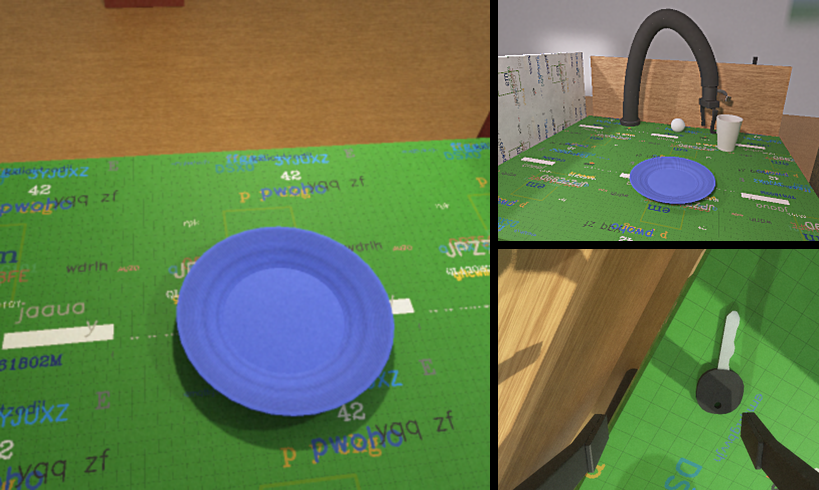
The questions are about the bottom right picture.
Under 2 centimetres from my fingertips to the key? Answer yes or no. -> No.
